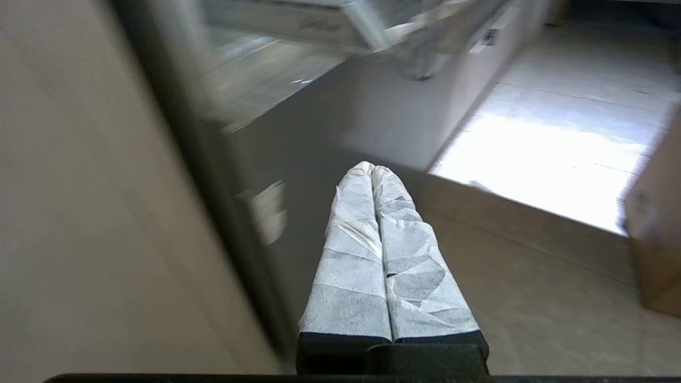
Prompt: I'm trying to figure out if the surface at 116,46 or the surface at 615,225 is closer to the camera. Which?
Response: The surface at 116,46

Prompt: What depth would a depth sensor at the camera report for the surface at 30,269? Answer in cm. Round it.
Response: 32 cm

Prompt: Let me check the distance from the surface at 116,46 to the surface at 615,225. Answer in cm. Round it.
Response: 144 cm

Prompt: For the log: distance between the surface at 615,326 and the surface at 20,137? Answer in cm. Round it.
Response: 127 cm

Prompt: How far is the surface at 510,171 from me, looking through this camera? Answer in cm. Round it.
Response: 138 cm

Prompt: The surface at 156,63 to the surface at 510,171, how far? Answer in cm. Round it.
Response: 135 cm

Prompt: I'd like the distance from the camera to the surface at 615,326. Answer in cm. Round it.
Response: 93 cm

